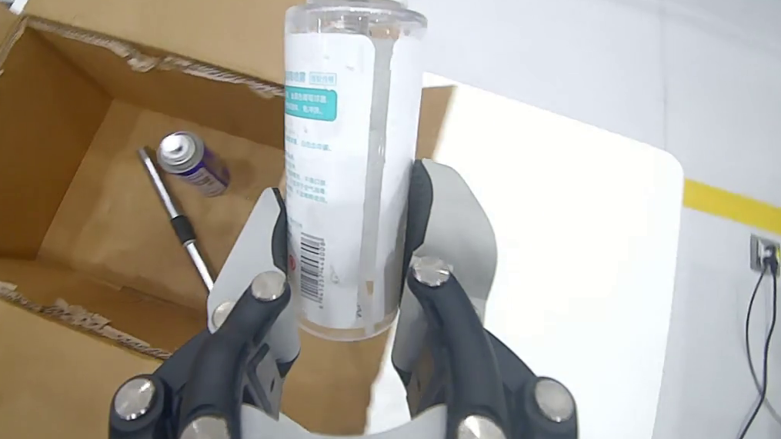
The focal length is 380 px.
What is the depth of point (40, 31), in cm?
33.9
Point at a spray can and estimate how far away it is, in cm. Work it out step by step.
Pixel: (181, 153)
Opposite edges: (184, 179), (205, 146)
Size in the image = sqrt((205 - 184)^2 + (179 - 146)^2) = 39 px
Real size ≈ 3.9 cm
Depth = focal length * real size / size in the image = 380 * 3.9 / 39 = 38.0 cm
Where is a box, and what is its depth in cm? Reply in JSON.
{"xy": [38, 277], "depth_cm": 35.0}
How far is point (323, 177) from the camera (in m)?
0.100
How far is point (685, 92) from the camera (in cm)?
127.9
